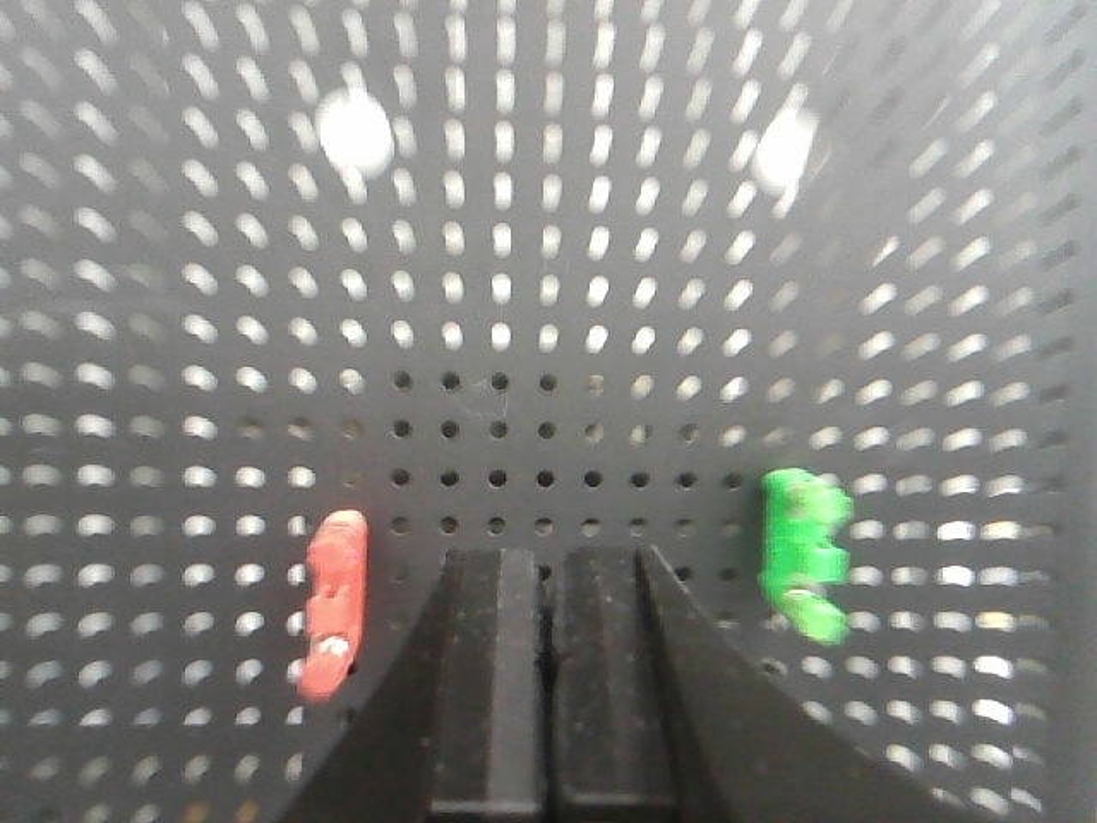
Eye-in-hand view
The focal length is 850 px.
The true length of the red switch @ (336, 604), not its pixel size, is 5.7 cm.
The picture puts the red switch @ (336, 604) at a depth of 24.5 cm.
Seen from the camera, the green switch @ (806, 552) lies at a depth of 24.8 cm.
